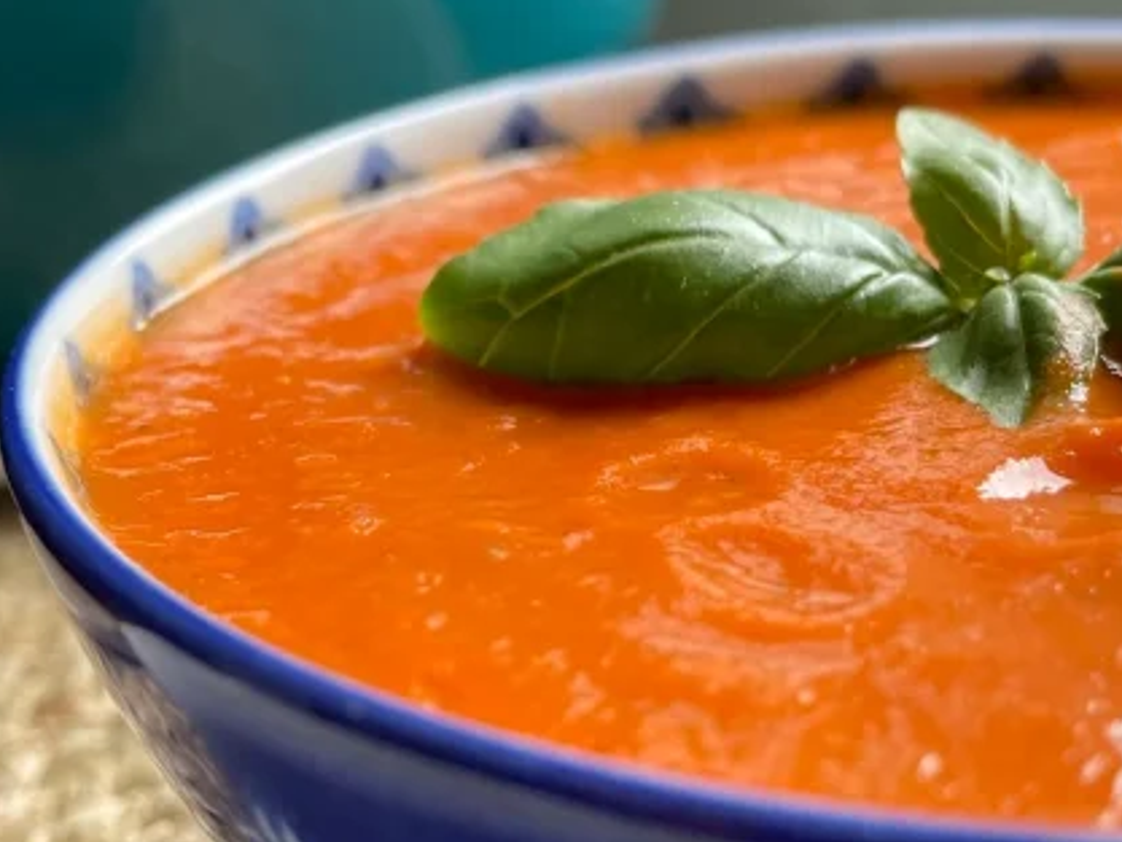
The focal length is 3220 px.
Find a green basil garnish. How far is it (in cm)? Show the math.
Location: (682, 294)
Opposite edges: (423, 299), (940, 283)
Apparent size = √((940 - 423)² + (299 - 283)²) = 517 px
Actual size ≈ 4.8 cm
Distance from the camera = focal length × actual size / apparent size = 3220 × 4.8 / 517 = 29.9 cm
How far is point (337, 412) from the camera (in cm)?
30.8
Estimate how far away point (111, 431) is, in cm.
31.1
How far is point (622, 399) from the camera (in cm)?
30.1
